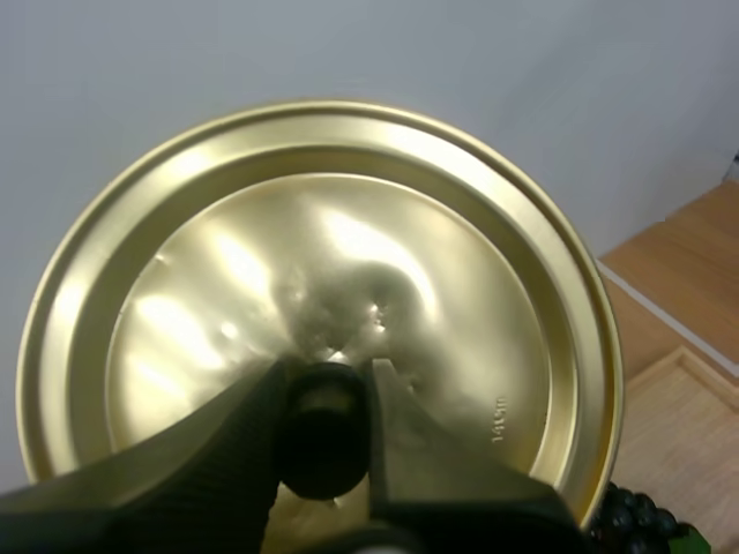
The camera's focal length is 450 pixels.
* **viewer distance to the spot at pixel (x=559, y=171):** 42.9 cm
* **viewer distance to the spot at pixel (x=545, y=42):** 31.4 cm
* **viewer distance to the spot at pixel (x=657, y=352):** 51.7 cm
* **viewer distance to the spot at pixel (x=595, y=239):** 57.4 cm
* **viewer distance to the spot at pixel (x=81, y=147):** 20.5 cm
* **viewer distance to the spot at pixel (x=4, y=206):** 20.3 cm
